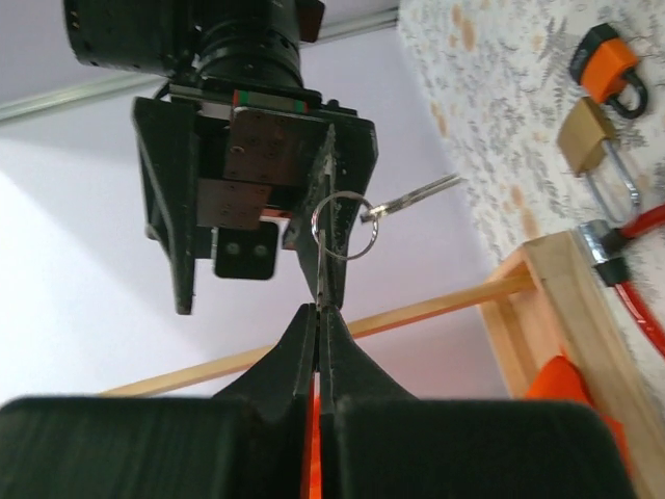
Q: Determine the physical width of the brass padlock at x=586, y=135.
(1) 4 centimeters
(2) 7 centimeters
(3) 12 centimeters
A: (1)
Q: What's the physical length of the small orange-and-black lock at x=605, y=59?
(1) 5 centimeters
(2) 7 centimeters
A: (2)
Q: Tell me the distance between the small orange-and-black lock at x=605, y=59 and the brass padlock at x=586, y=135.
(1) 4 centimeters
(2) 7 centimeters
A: (2)
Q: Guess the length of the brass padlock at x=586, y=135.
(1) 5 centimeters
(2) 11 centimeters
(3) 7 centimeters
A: (2)
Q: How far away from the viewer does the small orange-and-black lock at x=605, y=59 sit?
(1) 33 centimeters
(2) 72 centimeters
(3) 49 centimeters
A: (1)
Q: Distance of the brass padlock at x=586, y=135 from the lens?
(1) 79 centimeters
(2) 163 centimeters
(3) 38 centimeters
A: (3)
